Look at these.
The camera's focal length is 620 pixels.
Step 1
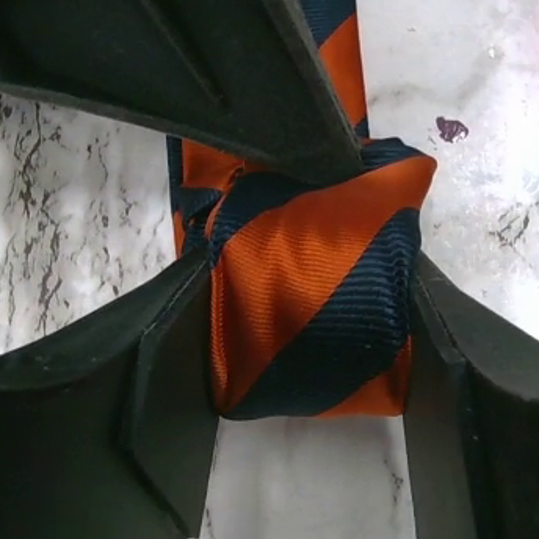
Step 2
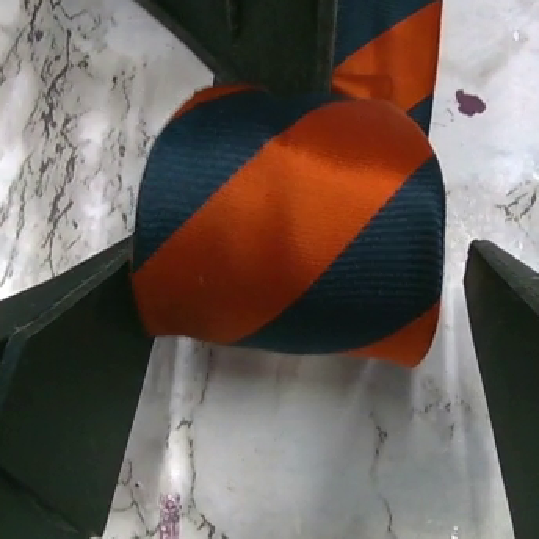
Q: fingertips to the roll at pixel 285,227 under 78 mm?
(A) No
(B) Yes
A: B
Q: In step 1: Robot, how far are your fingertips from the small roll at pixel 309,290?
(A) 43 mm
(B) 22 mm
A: B
